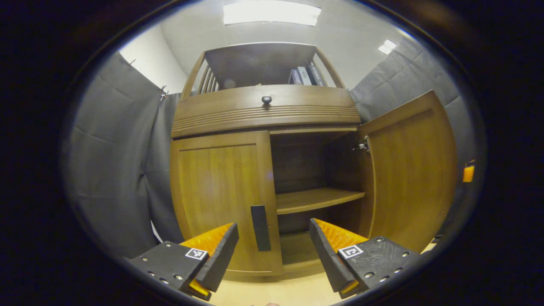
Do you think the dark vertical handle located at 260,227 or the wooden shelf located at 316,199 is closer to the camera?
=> dark vertical handle
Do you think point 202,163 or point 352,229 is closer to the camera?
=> point 202,163
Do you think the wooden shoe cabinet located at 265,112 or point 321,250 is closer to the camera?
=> point 321,250
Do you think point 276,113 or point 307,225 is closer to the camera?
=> point 276,113
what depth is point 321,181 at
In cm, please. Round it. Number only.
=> 64
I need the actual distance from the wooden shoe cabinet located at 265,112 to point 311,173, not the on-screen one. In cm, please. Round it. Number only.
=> 44
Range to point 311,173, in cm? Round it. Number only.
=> 64
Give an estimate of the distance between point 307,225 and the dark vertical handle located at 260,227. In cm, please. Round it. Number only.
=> 45
